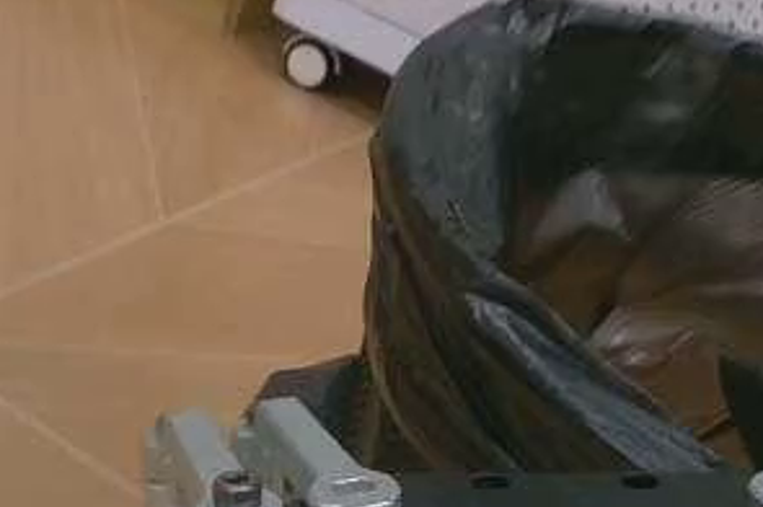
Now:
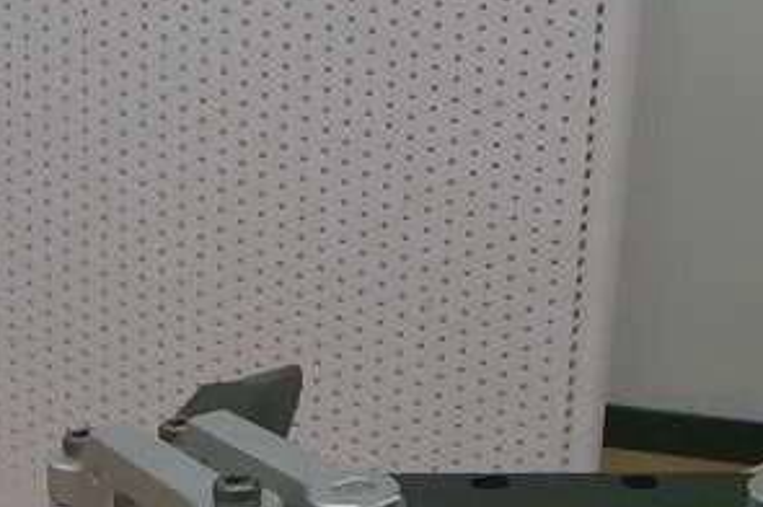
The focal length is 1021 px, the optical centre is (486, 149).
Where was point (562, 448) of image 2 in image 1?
out of view
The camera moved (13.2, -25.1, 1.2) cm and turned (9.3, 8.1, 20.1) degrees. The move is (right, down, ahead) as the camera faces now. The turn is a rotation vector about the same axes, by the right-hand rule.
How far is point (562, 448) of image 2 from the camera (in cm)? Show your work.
In image 1: out of view, so can't triangulate
Estimated depth ≈ 81.1 cm
